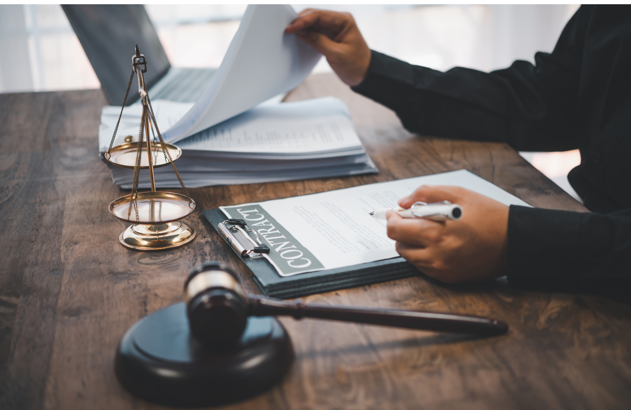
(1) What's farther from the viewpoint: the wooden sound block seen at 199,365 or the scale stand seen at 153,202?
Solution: scale stand
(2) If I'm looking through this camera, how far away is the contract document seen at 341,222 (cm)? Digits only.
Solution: 69.9
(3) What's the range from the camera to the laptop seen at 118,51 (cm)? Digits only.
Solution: 97.5
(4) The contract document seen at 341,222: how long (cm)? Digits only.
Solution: 30.0
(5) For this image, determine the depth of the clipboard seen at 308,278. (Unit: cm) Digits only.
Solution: 59.7
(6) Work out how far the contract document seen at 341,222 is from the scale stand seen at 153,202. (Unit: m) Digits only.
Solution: 0.188
